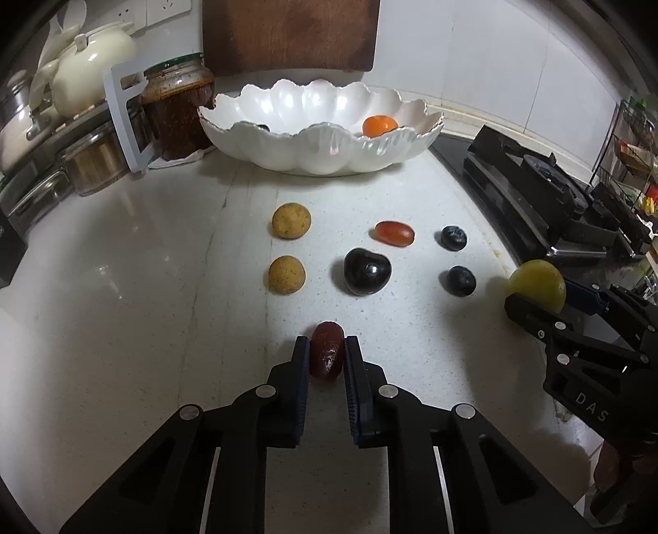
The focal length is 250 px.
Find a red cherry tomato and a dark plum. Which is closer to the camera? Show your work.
Red cherry tomato: at (394, 233), depth ≈ 17.6 cm
Dark plum: at (365, 270), depth ≈ 14.2 cm
Depths: 14.2 < 17.6
Closer: dark plum
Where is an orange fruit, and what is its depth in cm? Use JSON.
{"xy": [378, 125], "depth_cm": 25.5}
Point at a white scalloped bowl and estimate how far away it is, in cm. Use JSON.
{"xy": [321, 151], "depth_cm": 17.7}
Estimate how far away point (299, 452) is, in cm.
10.0
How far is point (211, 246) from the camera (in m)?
0.18
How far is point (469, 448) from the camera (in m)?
0.05
